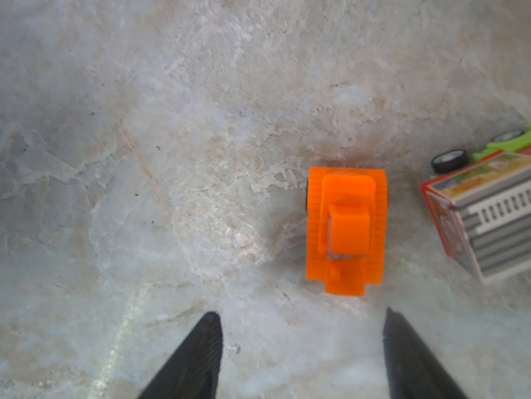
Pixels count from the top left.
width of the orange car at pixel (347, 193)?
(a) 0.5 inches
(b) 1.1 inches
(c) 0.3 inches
b
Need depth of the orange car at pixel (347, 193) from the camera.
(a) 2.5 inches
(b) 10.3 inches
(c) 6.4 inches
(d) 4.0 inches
d
